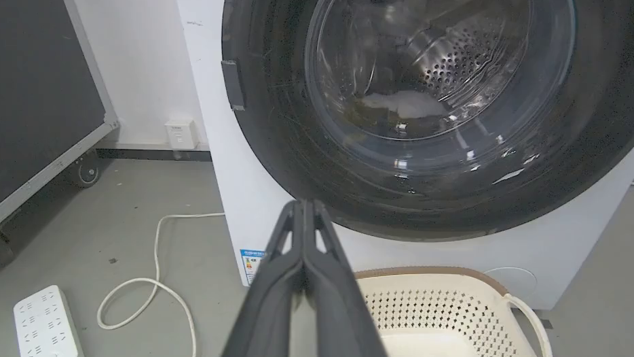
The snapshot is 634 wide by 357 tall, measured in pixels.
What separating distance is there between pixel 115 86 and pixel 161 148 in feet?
0.82

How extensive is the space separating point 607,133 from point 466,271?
0.28 metres

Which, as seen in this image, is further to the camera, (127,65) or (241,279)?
(127,65)

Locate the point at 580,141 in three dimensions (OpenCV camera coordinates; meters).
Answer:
(0.307, -0.043, 0.388)

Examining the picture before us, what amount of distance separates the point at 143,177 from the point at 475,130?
3.475 feet

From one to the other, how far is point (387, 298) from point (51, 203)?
1.09 meters

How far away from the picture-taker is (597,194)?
47.0cm

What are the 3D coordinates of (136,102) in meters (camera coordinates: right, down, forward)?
(-0.615, -0.259, 1.113)

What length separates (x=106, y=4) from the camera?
93.9 cm

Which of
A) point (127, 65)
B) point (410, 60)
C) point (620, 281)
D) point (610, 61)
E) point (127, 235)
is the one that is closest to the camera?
point (610, 61)

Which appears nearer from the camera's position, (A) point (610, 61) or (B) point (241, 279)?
(A) point (610, 61)

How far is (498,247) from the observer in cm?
54.5

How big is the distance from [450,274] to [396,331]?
0.15 m

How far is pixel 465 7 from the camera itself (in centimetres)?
39.2

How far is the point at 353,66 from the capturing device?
0.45 meters

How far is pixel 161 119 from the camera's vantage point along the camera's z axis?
1139 millimetres

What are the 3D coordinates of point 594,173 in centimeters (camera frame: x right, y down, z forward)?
(33.4, -0.7, 39.9)

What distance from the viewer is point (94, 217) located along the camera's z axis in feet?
3.16

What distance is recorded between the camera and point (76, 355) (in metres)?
0.57

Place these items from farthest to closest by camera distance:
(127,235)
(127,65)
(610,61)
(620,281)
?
(127,65) > (127,235) > (620,281) > (610,61)

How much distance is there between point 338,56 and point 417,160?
0.19 meters

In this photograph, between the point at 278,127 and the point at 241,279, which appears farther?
the point at 241,279

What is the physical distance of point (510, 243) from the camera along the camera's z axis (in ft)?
1.76
